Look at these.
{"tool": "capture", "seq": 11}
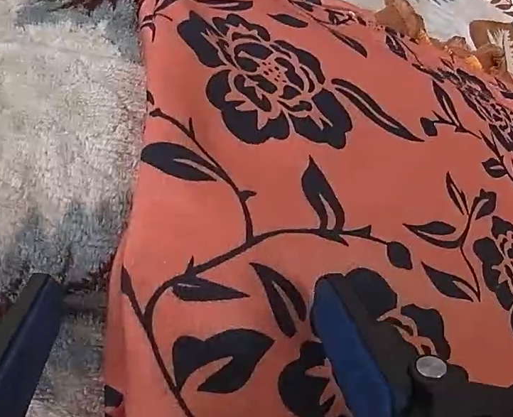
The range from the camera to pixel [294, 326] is 124 mm.
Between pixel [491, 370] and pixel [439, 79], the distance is 170 mm.
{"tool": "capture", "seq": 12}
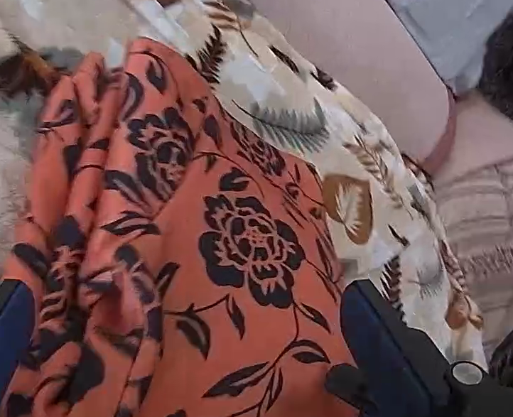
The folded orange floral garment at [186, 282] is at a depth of 203 mm.
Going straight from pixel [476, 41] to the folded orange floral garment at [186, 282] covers 981 mm.
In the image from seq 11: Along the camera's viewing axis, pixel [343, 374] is 96 mm out.
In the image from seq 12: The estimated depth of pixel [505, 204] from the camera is 886 mm.
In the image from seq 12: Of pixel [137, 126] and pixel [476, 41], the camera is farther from pixel [476, 41].
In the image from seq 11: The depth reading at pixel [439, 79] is 242 mm.
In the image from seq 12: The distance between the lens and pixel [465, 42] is 879 mm.
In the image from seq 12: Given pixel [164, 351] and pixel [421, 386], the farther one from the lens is pixel [164, 351].
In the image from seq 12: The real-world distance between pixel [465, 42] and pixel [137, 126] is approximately 922 mm.
